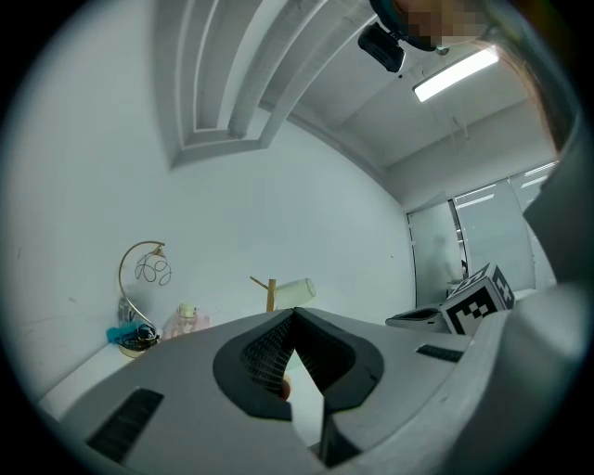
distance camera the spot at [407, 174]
2363 mm.
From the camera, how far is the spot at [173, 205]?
568 mm from the camera.
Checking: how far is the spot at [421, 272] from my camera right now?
I'd estimate 1998 mm.
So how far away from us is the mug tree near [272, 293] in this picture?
Close to 375 mm.
